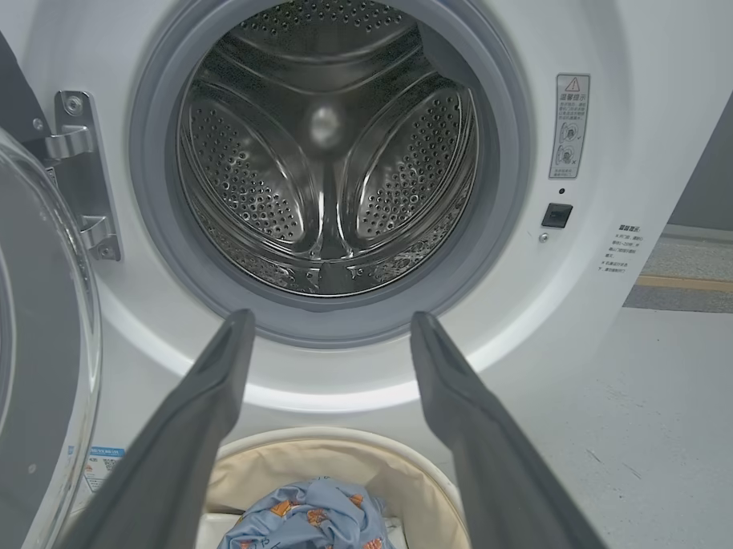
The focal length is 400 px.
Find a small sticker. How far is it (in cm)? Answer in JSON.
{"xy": [573, 82], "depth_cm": 28.9}
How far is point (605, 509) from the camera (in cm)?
61.9
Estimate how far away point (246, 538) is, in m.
0.374
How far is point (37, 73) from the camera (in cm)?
25.6
